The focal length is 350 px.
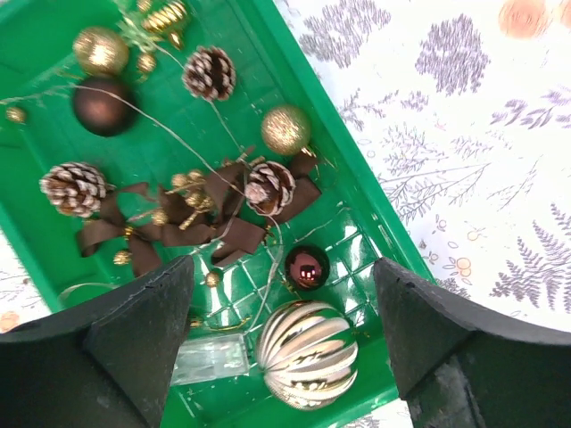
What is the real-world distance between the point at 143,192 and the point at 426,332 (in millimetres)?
243

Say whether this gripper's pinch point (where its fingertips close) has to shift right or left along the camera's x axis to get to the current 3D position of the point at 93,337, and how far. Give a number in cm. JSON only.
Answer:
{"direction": "left", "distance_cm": 3.9}

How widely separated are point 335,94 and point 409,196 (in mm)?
105

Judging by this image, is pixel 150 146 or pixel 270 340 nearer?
pixel 270 340

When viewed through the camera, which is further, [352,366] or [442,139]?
[442,139]

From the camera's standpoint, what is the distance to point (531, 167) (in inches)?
10.97

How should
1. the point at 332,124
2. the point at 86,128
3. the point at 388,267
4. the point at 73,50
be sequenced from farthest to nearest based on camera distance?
the point at 73,50 → the point at 86,128 → the point at 332,124 → the point at 388,267

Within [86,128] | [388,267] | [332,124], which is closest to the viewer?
[388,267]

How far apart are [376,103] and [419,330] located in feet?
0.750

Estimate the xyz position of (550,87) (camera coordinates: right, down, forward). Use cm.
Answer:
(21.0, -10.3, 27.4)

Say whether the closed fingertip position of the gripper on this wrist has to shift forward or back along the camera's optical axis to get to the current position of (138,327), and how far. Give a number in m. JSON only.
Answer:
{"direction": "back", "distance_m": 0.055}

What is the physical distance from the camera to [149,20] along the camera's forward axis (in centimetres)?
26.0

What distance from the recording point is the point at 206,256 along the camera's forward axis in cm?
29.8

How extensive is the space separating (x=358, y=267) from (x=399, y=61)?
172mm

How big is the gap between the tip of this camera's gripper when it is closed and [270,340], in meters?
0.111

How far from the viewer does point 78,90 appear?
0.252 metres

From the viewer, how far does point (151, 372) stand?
10.2 cm

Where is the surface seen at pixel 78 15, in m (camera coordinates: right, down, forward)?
(-0.159, -0.154, 0.263)

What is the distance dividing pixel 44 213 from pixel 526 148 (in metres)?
0.391

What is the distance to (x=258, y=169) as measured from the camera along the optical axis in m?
0.264

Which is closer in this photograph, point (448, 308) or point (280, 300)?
point (448, 308)

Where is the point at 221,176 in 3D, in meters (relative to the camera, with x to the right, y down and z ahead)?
(-0.047, -0.029, 0.252)

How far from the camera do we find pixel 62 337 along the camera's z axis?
6.3 cm

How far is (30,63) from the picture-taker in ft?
0.917

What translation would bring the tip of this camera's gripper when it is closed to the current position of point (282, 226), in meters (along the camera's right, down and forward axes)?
(-0.002, -0.012, 0.144)

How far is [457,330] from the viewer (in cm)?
7.4

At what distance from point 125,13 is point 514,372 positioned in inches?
13.29
